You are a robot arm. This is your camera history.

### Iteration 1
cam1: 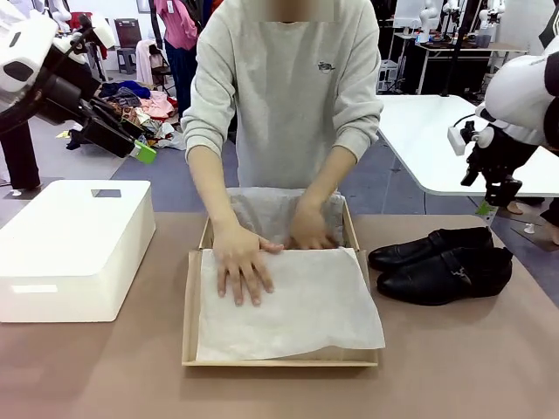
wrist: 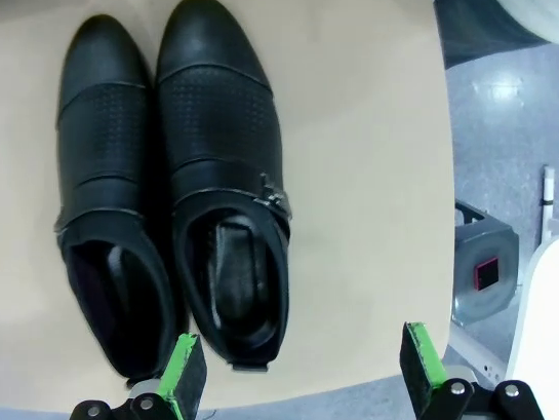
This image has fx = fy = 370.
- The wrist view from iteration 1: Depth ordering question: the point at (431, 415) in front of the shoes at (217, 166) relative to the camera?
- Yep
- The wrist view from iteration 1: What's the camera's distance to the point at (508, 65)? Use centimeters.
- 115.5 cm

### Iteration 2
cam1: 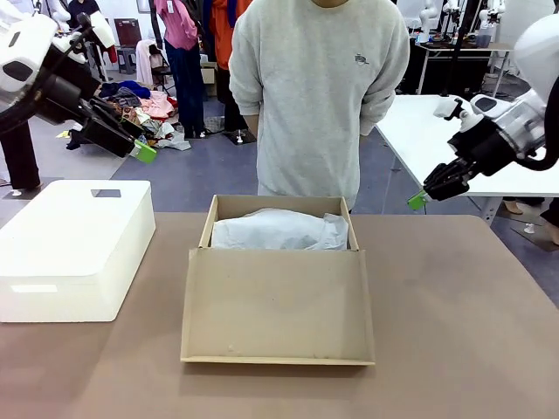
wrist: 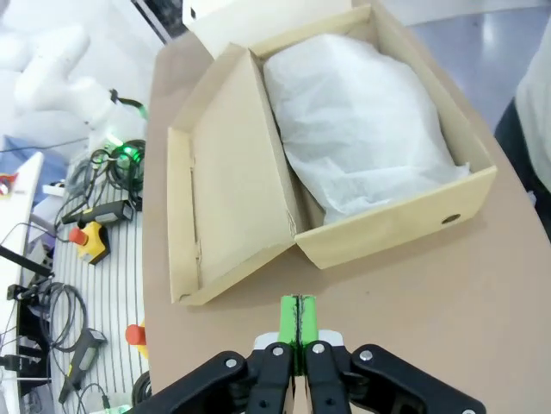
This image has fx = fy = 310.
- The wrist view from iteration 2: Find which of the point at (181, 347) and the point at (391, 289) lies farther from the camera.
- The point at (181, 347)
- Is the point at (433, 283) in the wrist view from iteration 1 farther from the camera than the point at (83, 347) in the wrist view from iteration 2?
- Nope
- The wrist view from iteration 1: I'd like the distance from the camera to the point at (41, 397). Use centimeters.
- 31.2 cm
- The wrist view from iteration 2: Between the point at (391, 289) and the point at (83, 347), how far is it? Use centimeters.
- 64.7 cm
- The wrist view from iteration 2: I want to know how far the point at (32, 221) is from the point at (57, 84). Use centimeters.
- 53.3 cm
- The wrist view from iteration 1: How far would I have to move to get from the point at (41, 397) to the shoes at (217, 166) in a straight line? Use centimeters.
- 32.9 cm
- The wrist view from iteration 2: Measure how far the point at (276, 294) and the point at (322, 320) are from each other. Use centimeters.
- 6.9 cm
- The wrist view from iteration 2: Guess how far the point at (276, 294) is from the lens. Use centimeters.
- 39.1 cm
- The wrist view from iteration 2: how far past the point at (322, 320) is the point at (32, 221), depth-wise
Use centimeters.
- 55.3 cm
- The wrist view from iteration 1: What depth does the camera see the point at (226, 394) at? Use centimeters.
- 32.1 cm
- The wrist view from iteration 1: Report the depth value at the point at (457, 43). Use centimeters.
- 52.9 cm
